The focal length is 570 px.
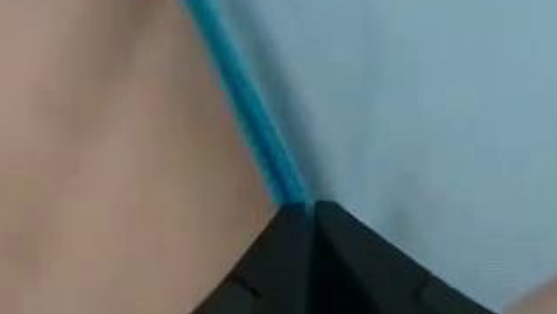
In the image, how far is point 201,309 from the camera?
2.60 inches

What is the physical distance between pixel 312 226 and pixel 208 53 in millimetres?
77

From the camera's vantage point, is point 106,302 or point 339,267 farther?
point 106,302

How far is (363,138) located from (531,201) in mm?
41

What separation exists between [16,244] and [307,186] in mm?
75

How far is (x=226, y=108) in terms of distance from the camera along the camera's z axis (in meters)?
0.152

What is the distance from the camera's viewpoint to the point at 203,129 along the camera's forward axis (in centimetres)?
15.0

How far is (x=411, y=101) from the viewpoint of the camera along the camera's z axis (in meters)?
0.145

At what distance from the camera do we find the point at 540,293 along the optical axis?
0.128 meters

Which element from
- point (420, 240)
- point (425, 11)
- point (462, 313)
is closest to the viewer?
point (462, 313)

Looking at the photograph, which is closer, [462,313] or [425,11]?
[462,313]

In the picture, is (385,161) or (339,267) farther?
(385,161)

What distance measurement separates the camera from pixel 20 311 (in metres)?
0.136

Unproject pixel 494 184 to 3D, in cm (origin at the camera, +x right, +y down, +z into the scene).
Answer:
(5.0, 0.6, 13.6)

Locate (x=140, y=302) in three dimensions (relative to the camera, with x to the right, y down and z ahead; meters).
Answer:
(-0.033, 0.034, 0.135)

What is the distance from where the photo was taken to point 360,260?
8.1 centimetres

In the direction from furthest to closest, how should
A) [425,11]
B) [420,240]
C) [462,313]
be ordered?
[425,11] > [420,240] > [462,313]

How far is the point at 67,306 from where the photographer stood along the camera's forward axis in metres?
0.136

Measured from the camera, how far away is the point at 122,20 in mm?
165

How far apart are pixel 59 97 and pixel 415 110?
9.7 cm

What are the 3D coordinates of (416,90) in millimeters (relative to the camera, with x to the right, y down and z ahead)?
(35, -17, 146)

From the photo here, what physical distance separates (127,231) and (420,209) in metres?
0.071
